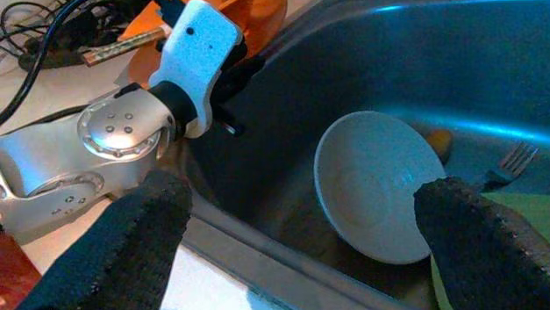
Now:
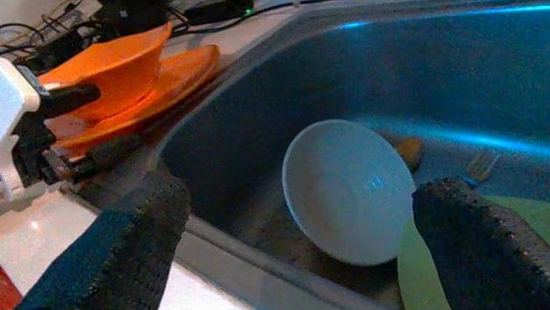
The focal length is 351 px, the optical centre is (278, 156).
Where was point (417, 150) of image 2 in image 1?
[448, 143]
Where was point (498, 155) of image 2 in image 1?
[536, 150]
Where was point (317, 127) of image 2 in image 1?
[347, 118]
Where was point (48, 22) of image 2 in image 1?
[61, 1]
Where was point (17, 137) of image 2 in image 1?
moved
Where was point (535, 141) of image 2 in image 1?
out of view
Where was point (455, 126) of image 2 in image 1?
[489, 118]
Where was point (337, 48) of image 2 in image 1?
[366, 34]
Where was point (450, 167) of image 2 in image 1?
[483, 161]
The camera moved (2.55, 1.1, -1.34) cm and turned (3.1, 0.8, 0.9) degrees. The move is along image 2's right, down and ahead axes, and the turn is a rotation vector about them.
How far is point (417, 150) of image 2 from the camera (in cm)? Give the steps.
In image 1: (448, 143)
Lens distortion: small
With the camera's turn undone = (448, 143) rotated by (-3.1, -0.8, -0.9) degrees = (442, 159)
Parallax in x = 442 - 417 = 25 px
Pixels from centre = 442 - 278 = 164 px
Depth = (focal length * move right - pixels from centre * move ahead) / parallax = (351 * 2.55 - 164 * (-1.34)) / 25 = (895.05 - (-219.76)) / 25 = 1114.81 / 25 = 44.6 cm
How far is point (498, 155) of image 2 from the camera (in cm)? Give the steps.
In image 1: (536, 150)
Lens distortion: small
With the camera's turn undone = (536, 150) rotated by (-3.1, -0.8, -0.9) degrees = (529, 165)
Parallax in x = 529 - 498 = 31 px
Pixels from centre = 529 - 278 = 251 px
Depth = (focal length * move right - pixels from centre * move ahead) / parallax = (351 * 2.55 - 251 * (-1.34)) / 31 = (895.05 - (-336.34)) / 31 = 1231.39 / 31 = 39.7 cm
